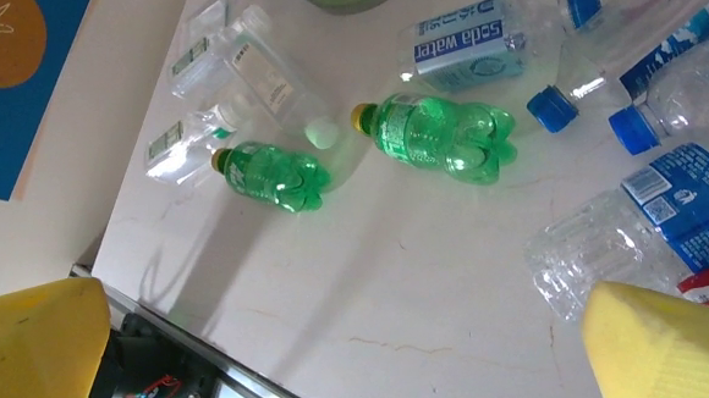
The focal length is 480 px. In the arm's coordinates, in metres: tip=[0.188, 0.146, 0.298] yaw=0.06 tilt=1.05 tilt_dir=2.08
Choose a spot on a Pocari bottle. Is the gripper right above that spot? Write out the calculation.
Pocari bottle: pixel (690, 94)
Going straight down, the gripper lands at: (617, 337)
Gap right in the picture ≈ 0.074 m
Gap up in the picture ≈ 0.130 m
Picture right, in the arm's axes = (cos(yaw), sin(yaw)) = (cos(0.06), sin(0.06)) = (0.998, 0.060)
Picture up, in the arm's axes = (-sin(yaw), cos(yaw)) = (-0.060, 0.998)
Move = gap right * picture right + gap up * picture up = 0.074 * (0.998, 0.060) + 0.130 * (-0.060, 0.998) = (0.066, 0.134) m
New position = tip + move = (0.188, 0.146) + (0.066, 0.134) = (0.254, 0.280) m
Length of the move = sqrt(0.066^2 + 0.134^2) = 0.149 m
Lined up (within 0.02 m)? 0.149 >= 0.02, so no
